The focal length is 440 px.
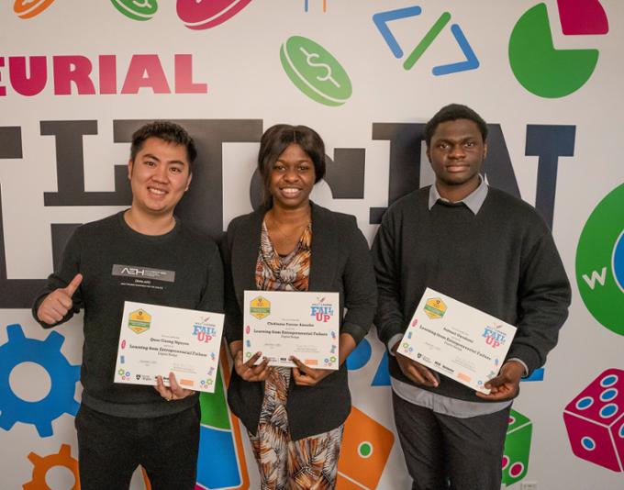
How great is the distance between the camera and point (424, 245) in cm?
164

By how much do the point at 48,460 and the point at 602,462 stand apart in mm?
2733

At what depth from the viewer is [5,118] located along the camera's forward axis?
1.93m

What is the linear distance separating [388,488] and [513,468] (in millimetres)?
632

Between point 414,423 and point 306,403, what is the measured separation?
48cm

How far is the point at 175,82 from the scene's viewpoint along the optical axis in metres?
1.90

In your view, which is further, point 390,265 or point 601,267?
point 601,267

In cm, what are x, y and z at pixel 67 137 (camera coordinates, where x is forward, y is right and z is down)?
(193, -107, -47)

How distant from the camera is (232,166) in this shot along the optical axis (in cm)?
197

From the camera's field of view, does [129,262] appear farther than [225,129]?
No

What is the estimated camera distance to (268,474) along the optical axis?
1.60 meters

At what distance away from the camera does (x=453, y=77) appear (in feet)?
6.38

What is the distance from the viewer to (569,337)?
2.12 metres

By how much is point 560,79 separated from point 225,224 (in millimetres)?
1637

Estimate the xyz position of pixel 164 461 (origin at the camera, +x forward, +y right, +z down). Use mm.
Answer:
(1551, -519, 761)

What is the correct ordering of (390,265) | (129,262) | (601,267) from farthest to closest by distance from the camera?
(601,267) → (390,265) → (129,262)

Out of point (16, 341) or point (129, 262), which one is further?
point (16, 341)

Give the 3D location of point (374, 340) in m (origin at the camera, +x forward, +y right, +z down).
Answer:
(2.08, 0.30, 0.45)

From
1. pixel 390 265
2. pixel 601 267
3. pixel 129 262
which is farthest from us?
pixel 601 267

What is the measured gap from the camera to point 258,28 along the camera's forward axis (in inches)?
74.7

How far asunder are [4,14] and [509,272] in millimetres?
2317

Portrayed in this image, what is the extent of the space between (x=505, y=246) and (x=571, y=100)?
2.97 ft

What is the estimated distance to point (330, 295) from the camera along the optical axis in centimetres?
149
